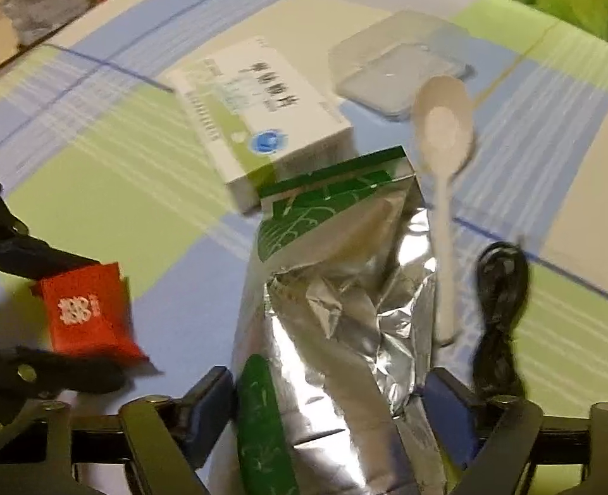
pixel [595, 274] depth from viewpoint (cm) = 19.7
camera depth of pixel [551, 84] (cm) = 28.4
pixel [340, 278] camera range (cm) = 12.3
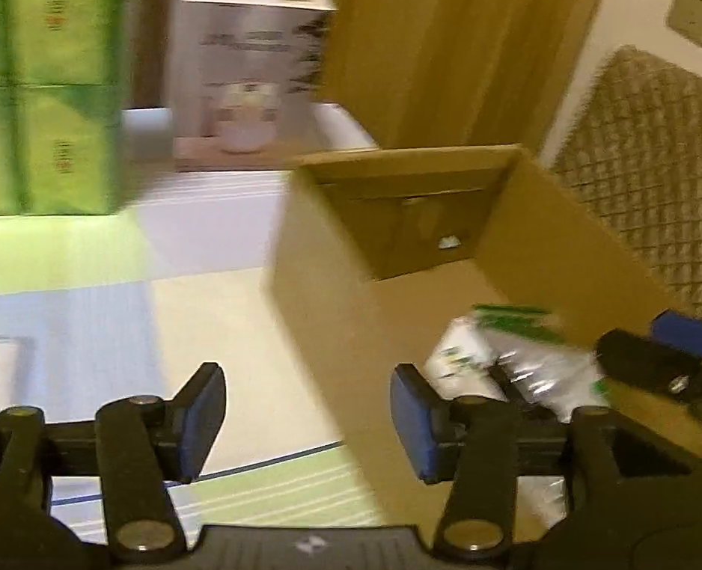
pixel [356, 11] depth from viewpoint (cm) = 63.4
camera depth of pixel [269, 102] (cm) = 50.7
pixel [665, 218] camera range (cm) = 72.5
